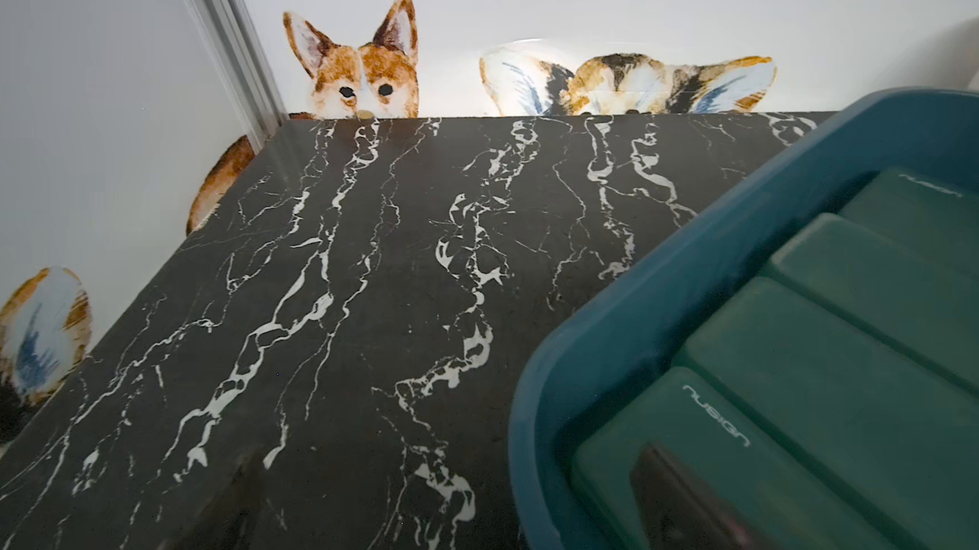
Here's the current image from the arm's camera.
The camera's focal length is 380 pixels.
- From the TCP, which is closer: the blue storage box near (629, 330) or the small printed logo near (731, 429)? Return JSON.
- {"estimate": "blue storage box"}
